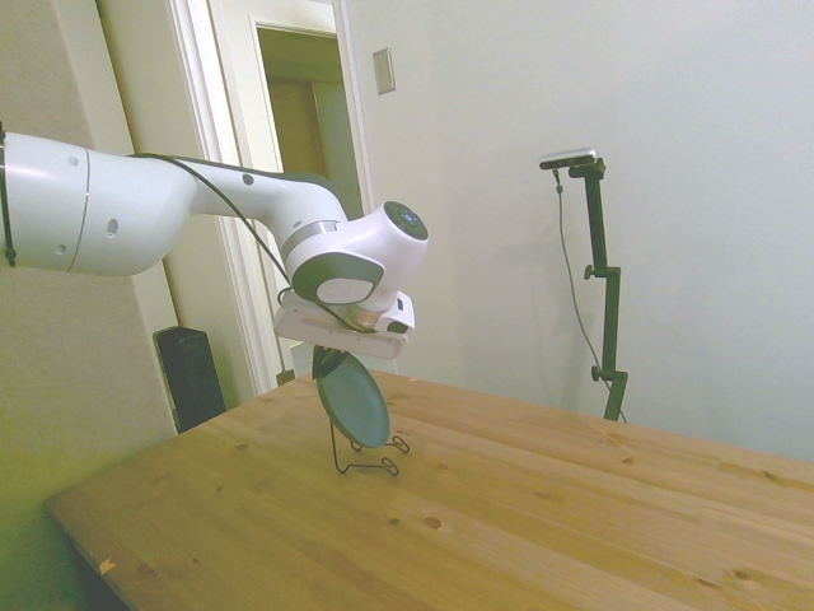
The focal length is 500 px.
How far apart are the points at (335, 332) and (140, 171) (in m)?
0.35
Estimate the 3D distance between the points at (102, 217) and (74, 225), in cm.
2.1
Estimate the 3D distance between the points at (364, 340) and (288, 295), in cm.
13.5
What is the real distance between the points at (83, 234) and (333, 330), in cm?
37.1
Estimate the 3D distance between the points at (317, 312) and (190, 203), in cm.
24.5
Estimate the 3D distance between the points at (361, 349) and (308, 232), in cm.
24.8
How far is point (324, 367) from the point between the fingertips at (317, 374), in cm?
3.7
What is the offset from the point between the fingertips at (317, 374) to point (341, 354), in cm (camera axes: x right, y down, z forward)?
4.7, -3.9, -5.0
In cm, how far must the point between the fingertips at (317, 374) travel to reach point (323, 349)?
8.2
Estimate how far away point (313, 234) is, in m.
0.58
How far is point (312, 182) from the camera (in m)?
0.63
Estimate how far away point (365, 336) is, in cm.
75.4
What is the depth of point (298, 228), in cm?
58.9
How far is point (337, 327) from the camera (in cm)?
73.4
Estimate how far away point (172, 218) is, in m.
0.46
